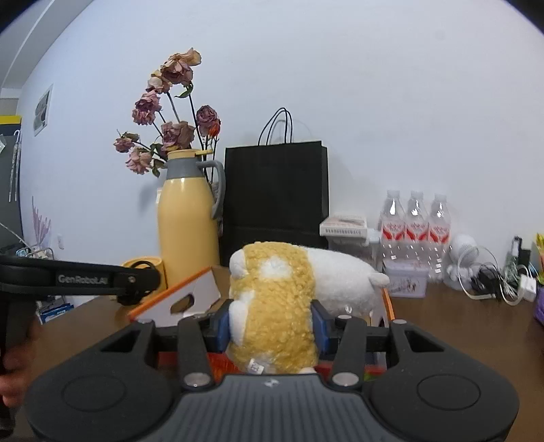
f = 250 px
The yellow-and-white plush toy at (279, 302) is how far from the camera? Measure in centimeters. A rough figure will do. Answer in a sentence.
I'd estimate 12 cm.
The surface at (458, 141) is how far from the camera? Measure in centimeters. A rough figure will do. Answer in a sentence.
I'd estimate 49 cm.
The surface at (118, 228) is how far from the camera? Measure in centimeters. A rough figure will do. Answer in a sentence.
I'd estimate 95 cm.
The surface at (313, 137) is how far from the camera? Measure in centimeters. A rough figure will do. Answer in a sentence.
I'd estimate 62 cm.
The surface at (317, 410) is how far from the camera? Measure in centimeters. A rough figure will do. Answer in a sentence.
I'd estimate 5 cm.
